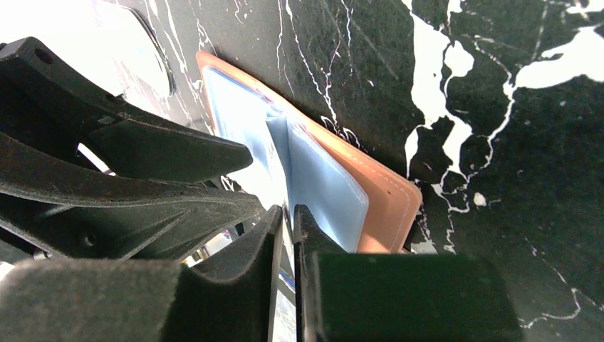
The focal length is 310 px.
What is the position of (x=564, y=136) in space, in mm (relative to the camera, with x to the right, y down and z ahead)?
(60, -9, 70)

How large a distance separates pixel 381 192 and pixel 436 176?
0.020 metres

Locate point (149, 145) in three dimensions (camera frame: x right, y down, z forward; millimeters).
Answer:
(-83, -16, 167)

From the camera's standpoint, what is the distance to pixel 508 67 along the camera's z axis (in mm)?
71

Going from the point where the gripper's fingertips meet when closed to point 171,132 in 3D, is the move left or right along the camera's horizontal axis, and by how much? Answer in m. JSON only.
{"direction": "left", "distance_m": 0.063}

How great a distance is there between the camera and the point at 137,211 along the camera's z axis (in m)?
0.141

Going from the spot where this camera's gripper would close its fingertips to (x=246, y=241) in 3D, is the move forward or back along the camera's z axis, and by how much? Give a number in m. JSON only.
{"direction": "back", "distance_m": 0.053}

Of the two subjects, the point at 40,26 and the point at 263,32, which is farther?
the point at 40,26

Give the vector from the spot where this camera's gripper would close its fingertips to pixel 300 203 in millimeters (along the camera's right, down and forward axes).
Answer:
(7, -3, 5)

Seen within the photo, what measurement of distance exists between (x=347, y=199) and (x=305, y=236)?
3.2 centimetres

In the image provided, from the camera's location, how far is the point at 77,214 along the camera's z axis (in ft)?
0.434

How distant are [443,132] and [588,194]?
0.037m

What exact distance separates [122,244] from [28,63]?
8.8cm

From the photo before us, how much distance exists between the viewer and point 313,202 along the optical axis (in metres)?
0.145

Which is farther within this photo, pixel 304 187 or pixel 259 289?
pixel 304 187

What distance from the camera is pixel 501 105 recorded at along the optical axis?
77 mm

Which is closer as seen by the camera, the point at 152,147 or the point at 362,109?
the point at 362,109

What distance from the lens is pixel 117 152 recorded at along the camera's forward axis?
6.48 inches

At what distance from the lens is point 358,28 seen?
98 millimetres

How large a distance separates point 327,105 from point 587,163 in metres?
0.085

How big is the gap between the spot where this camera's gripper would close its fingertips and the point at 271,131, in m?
0.038

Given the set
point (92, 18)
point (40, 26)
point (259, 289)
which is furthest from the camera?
point (40, 26)

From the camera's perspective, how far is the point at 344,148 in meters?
0.123

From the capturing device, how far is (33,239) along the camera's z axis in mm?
114

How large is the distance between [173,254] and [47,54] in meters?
0.112

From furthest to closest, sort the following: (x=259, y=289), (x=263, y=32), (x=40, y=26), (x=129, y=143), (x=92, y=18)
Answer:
(x=40, y=26) > (x=92, y=18) > (x=129, y=143) > (x=263, y=32) > (x=259, y=289)

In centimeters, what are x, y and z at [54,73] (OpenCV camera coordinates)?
(-11.3, -4.6, 13.9)
